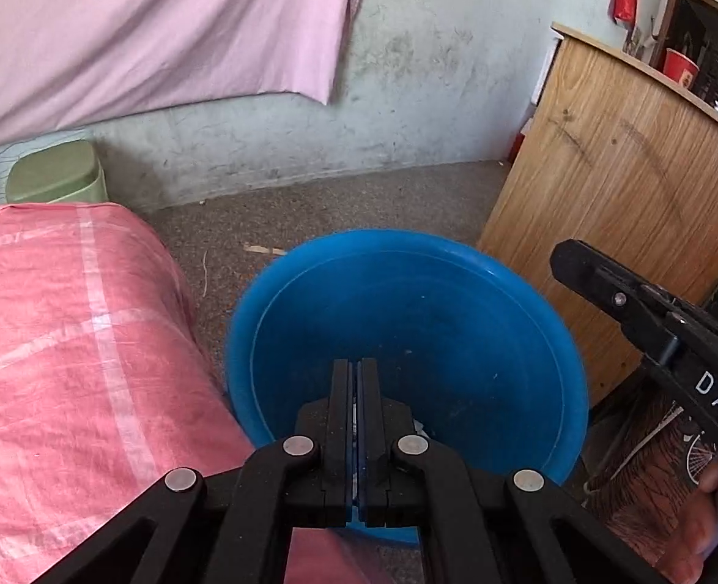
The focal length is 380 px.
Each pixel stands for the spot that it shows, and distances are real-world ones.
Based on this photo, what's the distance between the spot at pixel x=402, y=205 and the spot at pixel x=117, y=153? 36.0 in
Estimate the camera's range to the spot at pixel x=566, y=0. 47.2 in
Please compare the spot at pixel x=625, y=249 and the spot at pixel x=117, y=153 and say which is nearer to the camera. the spot at pixel x=625, y=249
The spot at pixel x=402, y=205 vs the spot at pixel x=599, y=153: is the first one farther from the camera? yes
